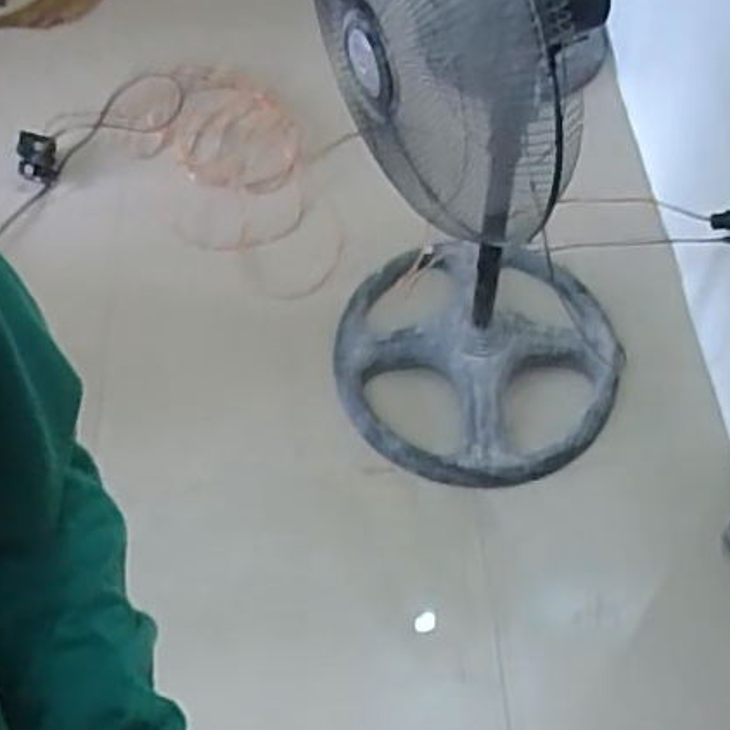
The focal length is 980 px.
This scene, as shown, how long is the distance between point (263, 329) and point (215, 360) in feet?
0.334

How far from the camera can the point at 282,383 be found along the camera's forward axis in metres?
1.756

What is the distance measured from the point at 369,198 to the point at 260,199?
22.1 cm

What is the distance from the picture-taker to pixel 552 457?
1607mm

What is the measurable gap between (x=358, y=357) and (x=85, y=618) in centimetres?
134.1

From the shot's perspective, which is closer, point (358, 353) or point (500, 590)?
point (500, 590)

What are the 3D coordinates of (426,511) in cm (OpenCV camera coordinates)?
(10.3, 23.2, 160.7)

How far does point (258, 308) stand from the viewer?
5.988ft

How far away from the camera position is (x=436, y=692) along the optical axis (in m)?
1.515

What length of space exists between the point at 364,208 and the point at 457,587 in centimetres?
73.8

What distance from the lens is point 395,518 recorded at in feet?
5.299

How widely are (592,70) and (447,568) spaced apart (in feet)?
4.311

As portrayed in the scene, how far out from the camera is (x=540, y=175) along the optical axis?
4.323ft

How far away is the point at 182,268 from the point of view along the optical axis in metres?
1.890

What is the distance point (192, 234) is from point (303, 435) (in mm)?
502

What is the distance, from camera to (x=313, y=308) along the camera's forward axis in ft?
5.943

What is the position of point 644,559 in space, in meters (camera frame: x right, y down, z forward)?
(0.438, 0.301, 1.532)

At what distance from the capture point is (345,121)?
77.64 inches

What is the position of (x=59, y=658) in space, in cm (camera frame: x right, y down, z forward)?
(-11.2, 10.8, 38.8)
